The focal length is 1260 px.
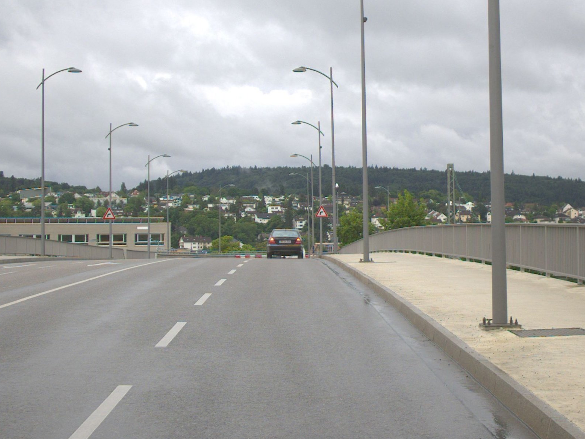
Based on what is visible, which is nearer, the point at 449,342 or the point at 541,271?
the point at 449,342

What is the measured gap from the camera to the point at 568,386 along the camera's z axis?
8.15m

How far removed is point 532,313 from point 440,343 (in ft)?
6.96

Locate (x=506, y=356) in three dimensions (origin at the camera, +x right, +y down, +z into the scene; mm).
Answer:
(1698, 1080, 9988)

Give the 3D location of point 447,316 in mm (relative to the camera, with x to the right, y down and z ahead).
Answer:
(1795, 1119, 14598)

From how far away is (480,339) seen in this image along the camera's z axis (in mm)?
11493

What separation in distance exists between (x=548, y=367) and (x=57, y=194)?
1995 inches

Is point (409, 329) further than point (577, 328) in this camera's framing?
Yes

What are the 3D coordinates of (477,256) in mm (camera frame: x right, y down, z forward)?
(4745, 935, 32355)

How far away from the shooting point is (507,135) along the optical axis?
45.0 feet

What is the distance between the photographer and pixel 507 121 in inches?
537

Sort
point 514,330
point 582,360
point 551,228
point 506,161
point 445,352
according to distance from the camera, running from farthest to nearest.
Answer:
point 551,228
point 506,161
point 514,330
point 445,352
point 582,360

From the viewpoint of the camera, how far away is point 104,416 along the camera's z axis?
7.78m

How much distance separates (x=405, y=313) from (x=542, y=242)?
7.35 m

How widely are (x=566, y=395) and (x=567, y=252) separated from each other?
14427 millimetres

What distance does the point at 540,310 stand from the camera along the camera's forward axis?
49.5 ft

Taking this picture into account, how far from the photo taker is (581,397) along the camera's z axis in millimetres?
7556

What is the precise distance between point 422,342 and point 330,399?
4.49 m

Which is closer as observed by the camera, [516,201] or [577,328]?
[577,328]

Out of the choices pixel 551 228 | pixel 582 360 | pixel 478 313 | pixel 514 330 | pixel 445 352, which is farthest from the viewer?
pixel 551 228

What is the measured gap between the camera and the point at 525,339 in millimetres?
11377

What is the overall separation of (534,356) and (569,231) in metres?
12.3

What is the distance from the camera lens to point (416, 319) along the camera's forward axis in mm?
16165
